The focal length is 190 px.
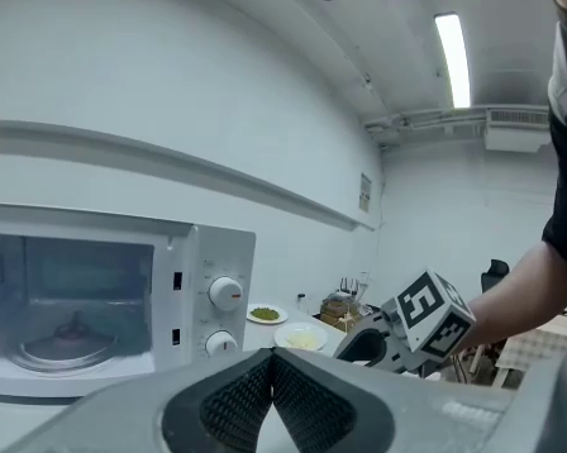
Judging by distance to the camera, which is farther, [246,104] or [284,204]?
[284,204]

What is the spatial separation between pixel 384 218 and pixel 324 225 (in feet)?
5.11

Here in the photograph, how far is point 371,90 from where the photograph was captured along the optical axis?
2001 millimetres

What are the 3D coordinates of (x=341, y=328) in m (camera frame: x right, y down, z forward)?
(0.728, 1.243, 2.099)

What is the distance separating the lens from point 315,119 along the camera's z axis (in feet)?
6.60

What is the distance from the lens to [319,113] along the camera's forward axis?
6.772ft

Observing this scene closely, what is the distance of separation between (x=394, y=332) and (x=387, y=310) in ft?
0.10

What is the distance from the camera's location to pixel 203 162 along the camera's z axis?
1.27m

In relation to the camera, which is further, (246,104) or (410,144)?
(410,144)

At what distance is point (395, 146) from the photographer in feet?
10.70

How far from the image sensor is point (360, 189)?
2.75 metres

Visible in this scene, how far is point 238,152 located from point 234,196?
1.150 ft

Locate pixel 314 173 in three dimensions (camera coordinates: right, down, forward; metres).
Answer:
(0.324, -0.556, 2.000)

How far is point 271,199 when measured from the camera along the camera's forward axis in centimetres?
179.6

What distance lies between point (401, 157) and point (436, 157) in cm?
60.2

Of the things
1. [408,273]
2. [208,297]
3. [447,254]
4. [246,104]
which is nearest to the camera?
[208,297]

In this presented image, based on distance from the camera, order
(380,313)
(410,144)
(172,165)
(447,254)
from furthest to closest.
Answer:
(410,144) > (447,254) > (172,165) > (380,313)

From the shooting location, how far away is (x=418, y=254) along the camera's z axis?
2707mm

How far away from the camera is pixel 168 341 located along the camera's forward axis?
0.20m

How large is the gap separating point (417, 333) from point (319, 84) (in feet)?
8.77

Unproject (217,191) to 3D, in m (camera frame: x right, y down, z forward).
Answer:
(-0.506, -0.276, 1.430)

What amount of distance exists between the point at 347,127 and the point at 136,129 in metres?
2.46

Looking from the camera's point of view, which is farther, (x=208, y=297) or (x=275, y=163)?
(x=275, y=163)
